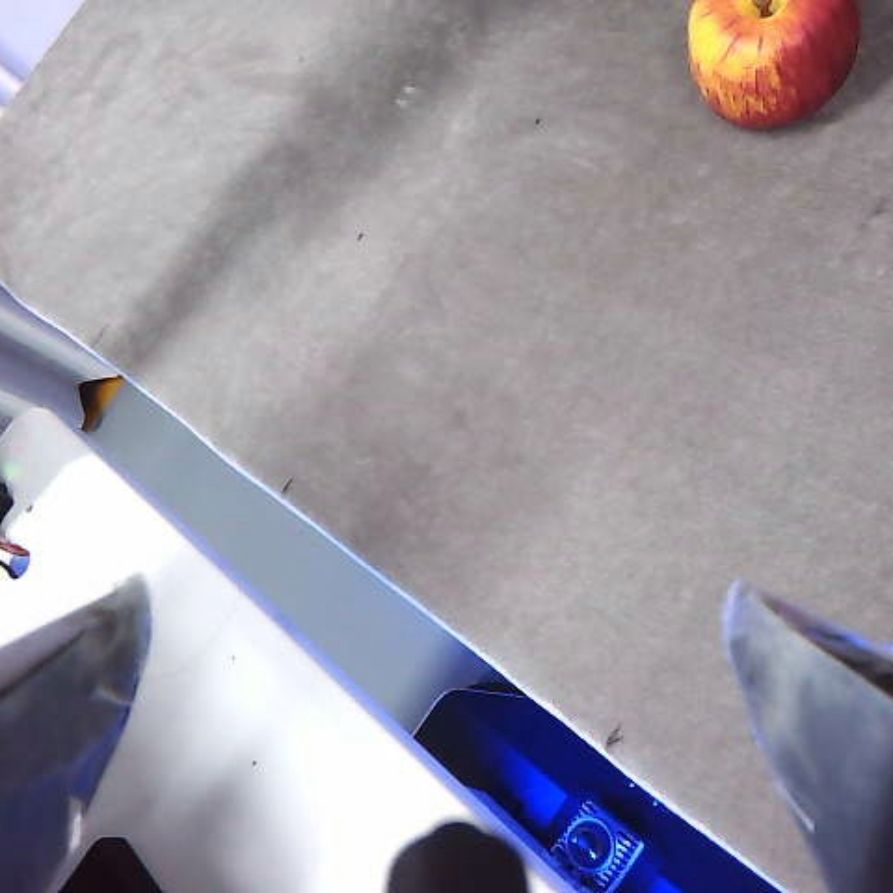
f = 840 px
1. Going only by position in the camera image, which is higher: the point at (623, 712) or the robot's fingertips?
The robot's fingertips.
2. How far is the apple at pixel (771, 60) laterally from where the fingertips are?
Right by 13.7 cm.
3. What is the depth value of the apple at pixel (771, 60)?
35.3 cm.
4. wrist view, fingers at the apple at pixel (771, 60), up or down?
Up.
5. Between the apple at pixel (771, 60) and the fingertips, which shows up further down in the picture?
The fingertips.
